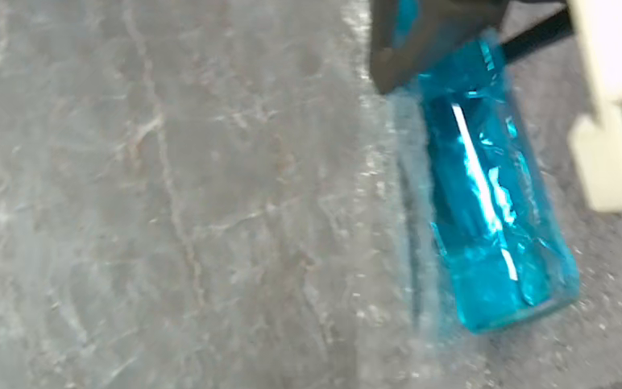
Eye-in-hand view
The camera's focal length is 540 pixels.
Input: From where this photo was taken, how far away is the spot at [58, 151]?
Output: That's 228 millimetres.
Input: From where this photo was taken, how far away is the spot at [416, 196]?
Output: That's 253 millimetres.
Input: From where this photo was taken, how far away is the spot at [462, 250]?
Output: That's 217 millimetres.
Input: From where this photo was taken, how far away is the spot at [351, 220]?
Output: That's 244 millimetres.
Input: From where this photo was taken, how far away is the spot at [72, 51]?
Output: That's 238 millimetres.
